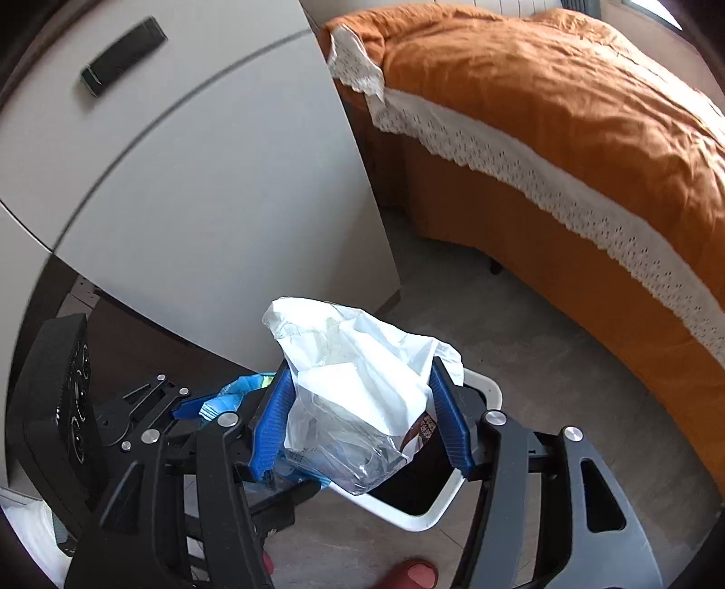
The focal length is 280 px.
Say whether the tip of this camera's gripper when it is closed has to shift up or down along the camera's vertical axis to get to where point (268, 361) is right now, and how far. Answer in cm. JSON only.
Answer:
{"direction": "down", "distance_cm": 7.4}

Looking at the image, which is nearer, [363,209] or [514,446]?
[514,446]

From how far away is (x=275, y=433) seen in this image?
8.2 cm

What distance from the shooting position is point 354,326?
0.386 ft

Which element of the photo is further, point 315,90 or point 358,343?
point 315,90

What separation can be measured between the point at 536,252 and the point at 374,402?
17.77 inches

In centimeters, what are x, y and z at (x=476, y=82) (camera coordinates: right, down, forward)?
(15.2, -28.5, 26.3)

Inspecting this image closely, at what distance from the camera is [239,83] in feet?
0.577

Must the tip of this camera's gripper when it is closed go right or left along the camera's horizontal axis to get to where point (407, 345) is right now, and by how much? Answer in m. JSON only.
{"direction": "right", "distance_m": 0.018}

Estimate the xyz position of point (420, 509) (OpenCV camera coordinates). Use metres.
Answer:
(0.072, 0.262, 0.263)

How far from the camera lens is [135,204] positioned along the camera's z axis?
0.583ft

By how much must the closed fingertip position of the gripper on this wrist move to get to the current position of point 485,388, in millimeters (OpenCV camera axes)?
(145, 71, 163)

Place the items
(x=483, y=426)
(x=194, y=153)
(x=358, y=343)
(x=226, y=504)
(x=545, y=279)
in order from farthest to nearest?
(x=545, y=279) > (x=194, y=153) > (x=358, y=343) > (x=483, y=426) > (x=226, y=504)

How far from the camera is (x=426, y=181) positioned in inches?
18.90

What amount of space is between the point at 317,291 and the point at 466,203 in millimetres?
306

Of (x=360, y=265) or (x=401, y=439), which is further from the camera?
(x=360, y=265)

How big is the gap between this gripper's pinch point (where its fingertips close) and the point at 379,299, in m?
0.463

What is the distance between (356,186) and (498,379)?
499mm

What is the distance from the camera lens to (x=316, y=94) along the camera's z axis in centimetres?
23.4

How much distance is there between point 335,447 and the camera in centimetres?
8.7

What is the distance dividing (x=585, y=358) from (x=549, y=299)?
0.709 ft

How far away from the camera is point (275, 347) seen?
44.7 centimetres

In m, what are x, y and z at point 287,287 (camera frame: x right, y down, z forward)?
(-0.105, -0.014, 0.384)

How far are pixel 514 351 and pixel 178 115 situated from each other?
2.339 feet

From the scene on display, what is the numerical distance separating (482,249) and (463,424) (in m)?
0.548

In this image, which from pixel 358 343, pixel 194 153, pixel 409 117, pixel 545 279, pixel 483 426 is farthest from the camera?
pixel 545 279

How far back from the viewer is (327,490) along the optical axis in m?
0.525
